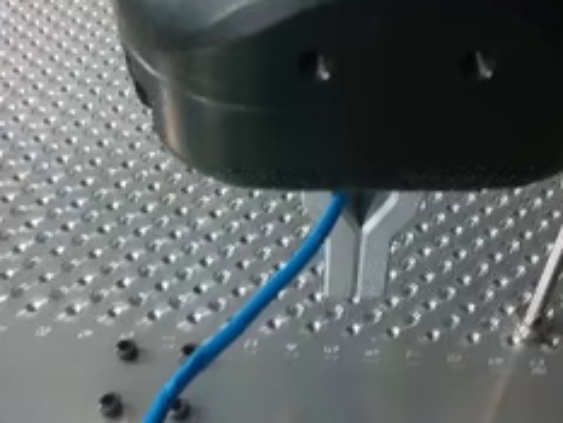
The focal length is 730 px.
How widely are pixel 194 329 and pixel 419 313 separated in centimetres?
11.4

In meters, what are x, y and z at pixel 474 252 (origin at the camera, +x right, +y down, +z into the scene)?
(0.108, 0.023, 0.409)

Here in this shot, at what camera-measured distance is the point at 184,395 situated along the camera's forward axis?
33.0 cm

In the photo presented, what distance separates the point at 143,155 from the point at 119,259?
9.5cm

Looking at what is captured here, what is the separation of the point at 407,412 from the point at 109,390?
13.5 centimetres

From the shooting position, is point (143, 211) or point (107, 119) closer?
point (143, 211)

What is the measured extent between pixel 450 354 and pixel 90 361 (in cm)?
17.2

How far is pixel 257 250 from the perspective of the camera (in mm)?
404

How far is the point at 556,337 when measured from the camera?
1.192ft

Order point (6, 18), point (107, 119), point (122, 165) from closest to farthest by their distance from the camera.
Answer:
point (122, 165), point (107, 119), point (6, 18)

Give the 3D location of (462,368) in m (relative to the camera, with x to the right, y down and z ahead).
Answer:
(0.087, 0.075, 0.347)

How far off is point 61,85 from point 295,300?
0.844ft

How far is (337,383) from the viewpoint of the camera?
0.338 meters

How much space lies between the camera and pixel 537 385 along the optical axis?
34.0 cm

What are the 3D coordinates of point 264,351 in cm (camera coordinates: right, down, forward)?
(-0.8, 6.8, 35.0)

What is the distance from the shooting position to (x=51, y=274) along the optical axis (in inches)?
15.22

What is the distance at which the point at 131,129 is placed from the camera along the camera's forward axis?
0.487m

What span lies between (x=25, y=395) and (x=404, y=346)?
0.178 meters

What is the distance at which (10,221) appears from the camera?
0.415 metres

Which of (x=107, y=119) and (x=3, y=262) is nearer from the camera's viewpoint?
(x=3, y=262)

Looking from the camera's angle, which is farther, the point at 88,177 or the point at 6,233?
the point at 88,177

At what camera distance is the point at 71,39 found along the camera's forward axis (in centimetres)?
57.4

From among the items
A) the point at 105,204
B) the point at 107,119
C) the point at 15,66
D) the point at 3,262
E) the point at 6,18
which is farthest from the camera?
the point at 6,18
